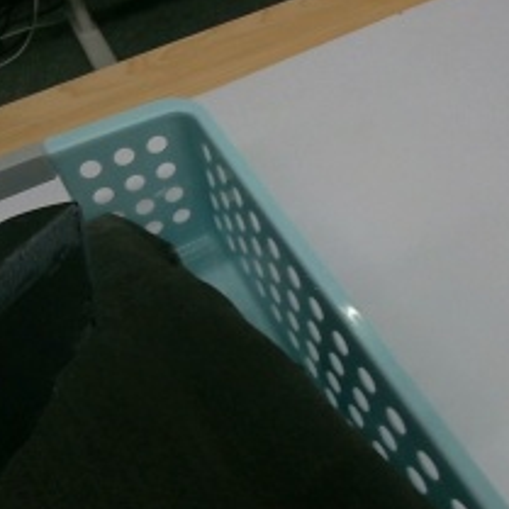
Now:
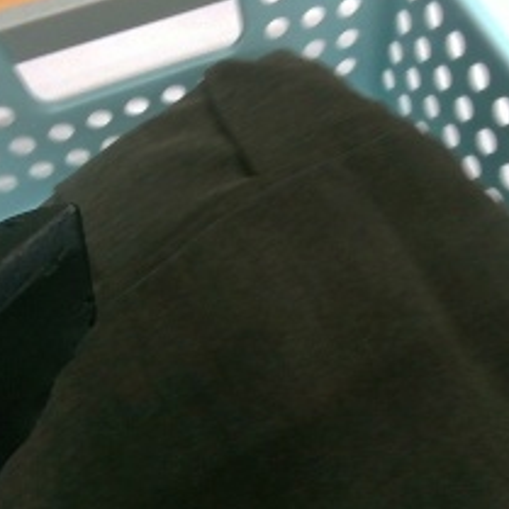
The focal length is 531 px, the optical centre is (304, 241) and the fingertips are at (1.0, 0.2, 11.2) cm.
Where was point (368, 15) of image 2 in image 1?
[186, 176]
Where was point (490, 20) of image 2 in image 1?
[251, 178]
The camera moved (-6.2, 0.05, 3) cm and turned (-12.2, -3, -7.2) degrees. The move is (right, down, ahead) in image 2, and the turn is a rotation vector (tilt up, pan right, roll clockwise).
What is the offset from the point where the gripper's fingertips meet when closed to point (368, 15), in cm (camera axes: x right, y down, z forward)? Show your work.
Match in image 1: (186, 176)
Lens distortion: small
Corrected for the turn = (186, 176) rotated by (12.2, 3, 7.2) degrees = (226, 44)
Disparity in x = 226 - 368 = -142 px
Pixels from centre = 226 - 304 = -78 px
Depth = (focal length × move right - pixels from centre × move ahead) / disparity = (531 × (-6.2) - (-78) × 3) / (-142) = (-3292.2 - (-234)) / (-142) = -3058.2 / (-142) = 21.5 cm
Right of the camera = (x - centre x) × depth / focal length = (368 - 304) × 21.5 / 531 = 2.6 cm
Down from the camera = (y - centre y) × depth / focal length = (15 - 241) × 21.5 / 531 = -9.2 cm
Offset = (right, down, depth) - fingertips = (2.6, -9.2, 21.5) - (1.0, 0.2, 11.2) = (1.6, -9.4, 10.3) cm
If I closed now, would that point be between the fingertips? no
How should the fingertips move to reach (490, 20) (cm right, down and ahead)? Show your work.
Match in image 1: (251, 178)
Lens distortion: small
Corrected for the turn = (251, 178) rotated by (12.2, 3, 7.2) degrees = (293, 54)
Disparity in x = 293 - 490 = -197 px
Pixels from centre = 293 - 304 = -11 px
Depth = (focal length × move right - pixels from centre × move ahead) / disparity = (531 × (-6.2) - (-11) × 3) / (-197) = (-3292.2 - (-33)) / (-197) = -3259.2 / (-197) = 16.5 cm
Right of the camera = (x - centre x) × depth / focal length = (490 - 304) × 16.5 / 531 = 5.8 cm
Down from the camera = (y - centre y) × depth / focal length = (20 - 241) × 16.5 / 531 = -6.9 cm
Offset = (right, down, depth) - fingertips = (5.8, -6.9, 16.5) - (1.0, 0.2, 11.2) = (4.8, -7.1, 5.3) cm
If I closed now, would that point be between the fingertips? no
